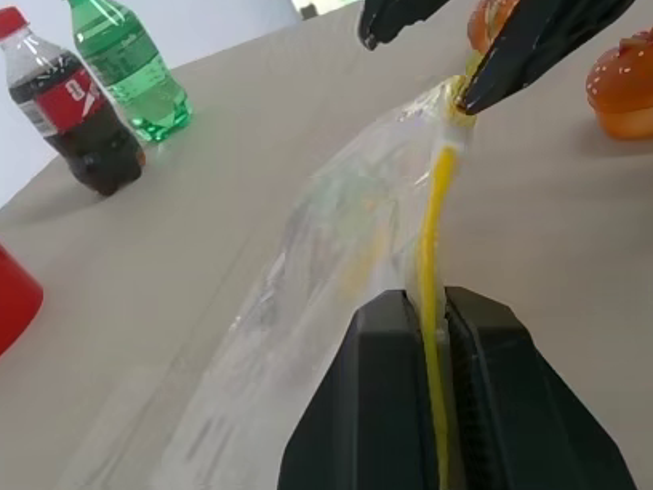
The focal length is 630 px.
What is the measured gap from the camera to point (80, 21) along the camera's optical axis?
549mm

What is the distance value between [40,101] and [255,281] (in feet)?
0.951

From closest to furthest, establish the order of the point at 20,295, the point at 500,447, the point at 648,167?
the point at 500,447 < the point at 648,167 < the point at 20,295

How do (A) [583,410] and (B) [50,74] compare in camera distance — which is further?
(B) [50,74]

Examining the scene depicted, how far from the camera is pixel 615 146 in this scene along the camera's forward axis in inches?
10.82

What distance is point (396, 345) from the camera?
75 millimetres

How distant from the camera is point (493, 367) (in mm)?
70

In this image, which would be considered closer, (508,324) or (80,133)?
(508,324)

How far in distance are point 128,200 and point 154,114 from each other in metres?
0.109

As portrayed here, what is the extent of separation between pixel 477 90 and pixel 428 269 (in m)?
0.051

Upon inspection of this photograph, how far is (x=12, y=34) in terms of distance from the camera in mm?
499

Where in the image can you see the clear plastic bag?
(314,245)

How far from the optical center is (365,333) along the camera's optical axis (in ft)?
0.255

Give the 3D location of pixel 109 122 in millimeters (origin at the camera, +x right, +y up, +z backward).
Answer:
(-181, 102, -544)

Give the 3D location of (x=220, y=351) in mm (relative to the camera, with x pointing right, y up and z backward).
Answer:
(-49, -50, -300)

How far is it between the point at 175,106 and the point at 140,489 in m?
0.428

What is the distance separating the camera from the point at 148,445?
272 millimetres

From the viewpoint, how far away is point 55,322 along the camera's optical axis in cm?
42.3
